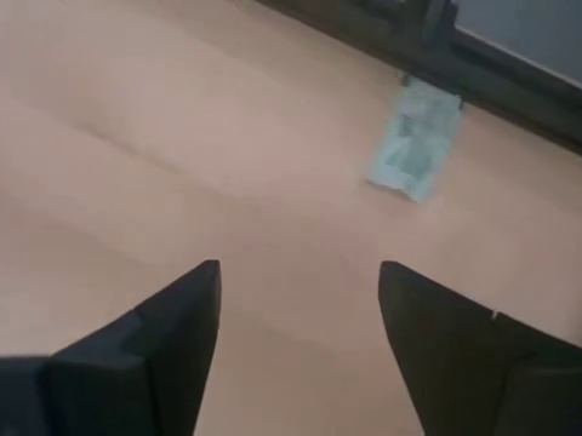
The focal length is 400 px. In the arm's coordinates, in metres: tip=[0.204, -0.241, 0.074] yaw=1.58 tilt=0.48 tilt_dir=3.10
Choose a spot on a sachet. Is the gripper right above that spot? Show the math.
Sachet: at (416, 153)
Going straight down, the gripper lands at: (278, 275)
Gap right in the picture ~ 0.070 m
Gap up in the picture ~ 0.061 m
Picture right, in the arm's axes = (cos(yaw), sin(yaw)) = (cos(1.58), sin(1.58)) = (-0.009, 1.000)
Picture up, in the arm's axes = (-sin(yaw), cos(yaw)) = (-1.000, -0.009)
Move = gap right * picture right + gap up * picture up = 0.070 * (-0.009, 1.000) + 0.061 * (-1.000, -0.009) = (-0.062, 0.069) m
Goal = tip + move = (0.204, -0.241) + (-0.062, 0.069) = (0.142, -0.172) m
Length of the move = sqrt((-0.062)**2 + 0.069**2) = 0.093 m
Lined up (within 0.02 m)? 0.093 >= 0.02, so no
